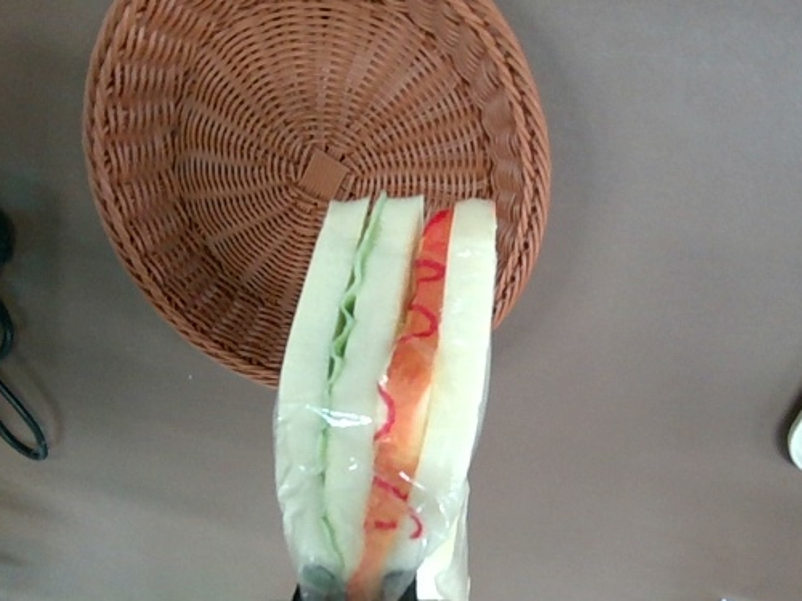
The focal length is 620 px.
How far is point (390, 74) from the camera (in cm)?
38.6
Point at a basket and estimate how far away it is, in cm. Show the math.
Pixel: (254, 98)
Endpoints: (90, 180), (549, 180)
Apparent span = 549 - 90 = 459 px
Actual span: about 29.0 cm
Distance from the camera = focal length * actual span / apparent span = 620 * 29.0 / 459 = 39.2 cm
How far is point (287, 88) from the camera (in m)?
0.396
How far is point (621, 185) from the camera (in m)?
0.412
